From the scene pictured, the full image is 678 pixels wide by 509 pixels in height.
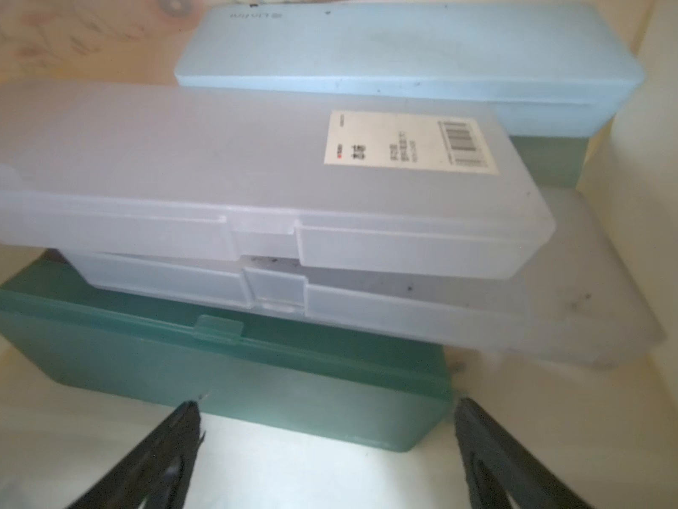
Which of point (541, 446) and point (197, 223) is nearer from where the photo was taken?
point (197, 223)

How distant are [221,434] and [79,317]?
111mm

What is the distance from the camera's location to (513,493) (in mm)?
69

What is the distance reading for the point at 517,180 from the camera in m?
0.085

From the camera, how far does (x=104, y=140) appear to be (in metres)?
0.097

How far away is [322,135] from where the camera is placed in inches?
3.89

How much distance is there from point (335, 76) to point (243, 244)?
0.245 feet

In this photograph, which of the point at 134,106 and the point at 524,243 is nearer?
the point at 524,243

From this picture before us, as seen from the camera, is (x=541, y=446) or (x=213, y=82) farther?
(x=541, y=446)

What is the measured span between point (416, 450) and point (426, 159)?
6.29 inches

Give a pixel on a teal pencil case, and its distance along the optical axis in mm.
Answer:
[235,370], 121 mm

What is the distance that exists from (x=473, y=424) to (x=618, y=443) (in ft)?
0.501

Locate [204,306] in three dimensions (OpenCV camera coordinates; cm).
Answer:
(-5.6, 2.0, 11.6)

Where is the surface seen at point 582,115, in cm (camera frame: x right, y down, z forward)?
(9.8, -5.2, 11.8)

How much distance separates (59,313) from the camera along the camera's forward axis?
0.114 m

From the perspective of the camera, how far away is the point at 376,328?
4.28 inches

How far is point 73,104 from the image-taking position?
0.363 feet

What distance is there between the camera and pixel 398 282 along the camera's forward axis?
3.83 inches
